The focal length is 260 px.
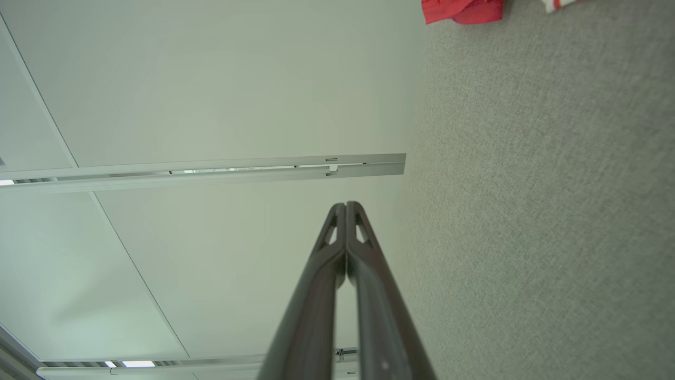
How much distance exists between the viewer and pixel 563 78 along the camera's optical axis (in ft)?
0.447

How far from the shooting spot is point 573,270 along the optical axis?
136 mm

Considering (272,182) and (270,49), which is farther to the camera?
(272,182)

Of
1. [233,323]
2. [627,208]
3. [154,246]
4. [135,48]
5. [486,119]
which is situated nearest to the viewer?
[627,208]

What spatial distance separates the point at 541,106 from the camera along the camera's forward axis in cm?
15.2

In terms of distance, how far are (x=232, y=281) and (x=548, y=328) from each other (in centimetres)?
107.6

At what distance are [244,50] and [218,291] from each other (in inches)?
35.75

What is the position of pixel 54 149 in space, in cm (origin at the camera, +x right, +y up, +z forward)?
(-85.8, 11.6, 74.9)

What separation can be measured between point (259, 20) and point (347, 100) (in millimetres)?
289

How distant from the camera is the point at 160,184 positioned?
0.811 meters

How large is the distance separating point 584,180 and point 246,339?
4.734 ft

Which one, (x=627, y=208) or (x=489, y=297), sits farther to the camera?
(x=489, y=297)

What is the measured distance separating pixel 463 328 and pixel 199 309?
3.890 ft

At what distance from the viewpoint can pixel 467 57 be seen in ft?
0.761

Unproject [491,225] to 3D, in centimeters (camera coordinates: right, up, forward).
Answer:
(12.2, -3.0, 20.2)

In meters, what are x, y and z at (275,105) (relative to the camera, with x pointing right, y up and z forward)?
(-0.171, 0.228, 0.722)

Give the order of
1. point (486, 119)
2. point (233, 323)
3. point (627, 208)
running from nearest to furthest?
point (627, 208), point (486, 119), point (233, 323)

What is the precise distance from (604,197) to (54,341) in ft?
6.678

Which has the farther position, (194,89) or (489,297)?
(194,89)

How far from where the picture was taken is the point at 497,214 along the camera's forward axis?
0.195m

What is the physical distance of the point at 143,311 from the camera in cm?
109.9

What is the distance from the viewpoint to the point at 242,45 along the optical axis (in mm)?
645

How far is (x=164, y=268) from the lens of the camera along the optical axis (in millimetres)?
982
